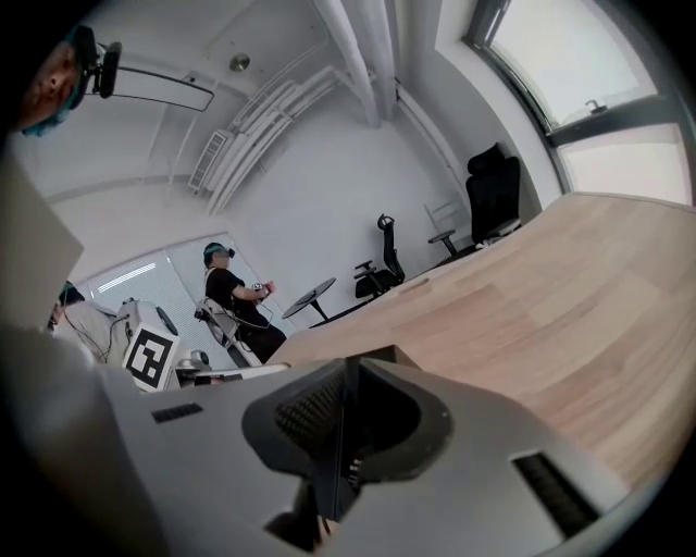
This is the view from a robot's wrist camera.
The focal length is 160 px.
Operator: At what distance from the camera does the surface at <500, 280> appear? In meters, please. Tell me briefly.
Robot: The camera is separated from the surface at <500, 280> by 0.260 meters.
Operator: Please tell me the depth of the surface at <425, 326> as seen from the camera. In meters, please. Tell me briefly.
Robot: In this image, the depth of the surface at <425, 326> is roughly 0.301 meters.
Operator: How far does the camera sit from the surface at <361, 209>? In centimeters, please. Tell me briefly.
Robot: Measured from the camera, the surface at <361, 209> is 188.2 centimeters away.
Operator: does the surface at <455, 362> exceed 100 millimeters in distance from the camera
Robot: yes
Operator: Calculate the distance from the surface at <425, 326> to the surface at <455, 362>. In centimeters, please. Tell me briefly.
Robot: Between the surface at <425, 326> and the surface at <455, 362>, the distance is 10.9 centimeters.
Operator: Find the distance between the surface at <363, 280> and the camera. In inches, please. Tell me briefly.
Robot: From the viewpoint of this photo, the surface at <363, 280> is 76.6 inches away.
